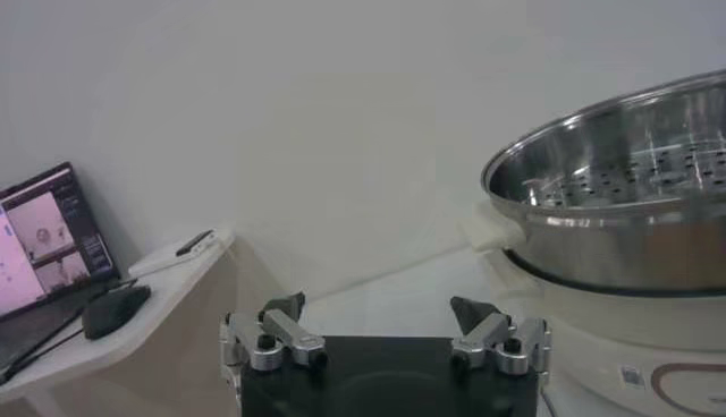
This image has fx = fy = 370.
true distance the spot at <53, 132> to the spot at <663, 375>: 99.4 cm
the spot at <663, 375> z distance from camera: 29.9 cm
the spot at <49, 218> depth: 75.0 cm
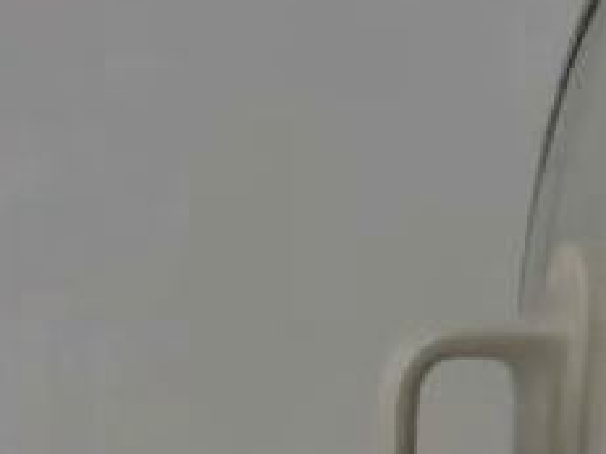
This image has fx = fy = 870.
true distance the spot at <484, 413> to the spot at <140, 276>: 21.9 cm
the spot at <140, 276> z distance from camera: 51.6 cm
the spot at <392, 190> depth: 50.5 cm
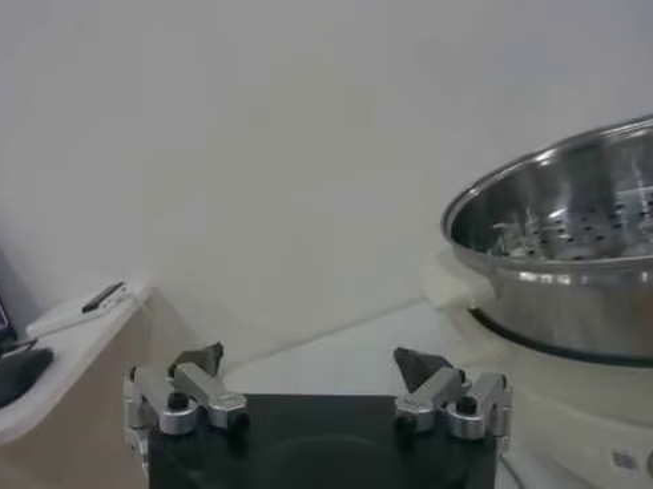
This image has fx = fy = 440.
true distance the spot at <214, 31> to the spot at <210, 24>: 1.0 cm
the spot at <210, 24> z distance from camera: 61.9 cm
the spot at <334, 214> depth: 70.3 cm
